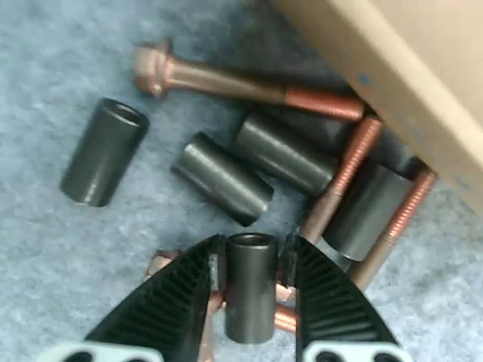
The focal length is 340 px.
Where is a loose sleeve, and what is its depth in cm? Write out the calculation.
Pixel: (102, 151)
Opposite edges: (79, 202), (128, 106)
Apparent span = √((128 − 79)² + (202 − 106)²) = 108 px
Real span ≈ 3.6 cm
Distance = focal length × real span / apparent span = 340 × 3.6 / 108 = 11.3 cm
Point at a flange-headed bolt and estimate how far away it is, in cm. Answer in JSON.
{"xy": [227, 79], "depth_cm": 10.7}
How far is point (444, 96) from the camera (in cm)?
6.8
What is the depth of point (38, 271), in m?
0.141
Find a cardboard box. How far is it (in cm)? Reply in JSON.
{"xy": [392, 68], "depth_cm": 6.7}
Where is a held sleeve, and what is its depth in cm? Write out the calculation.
Pixel: (250, 298)
Opposite edges: (250, 343), (252, 233)
Apparent span = √((252 − 250)² + (343 − 233)²) = 110 px
Real span ≈ 3.6 cm
Distance = focal length × real span / apparent span = 340 × 3.6 / 110 = 11.1 cm
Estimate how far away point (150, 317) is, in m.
0.085
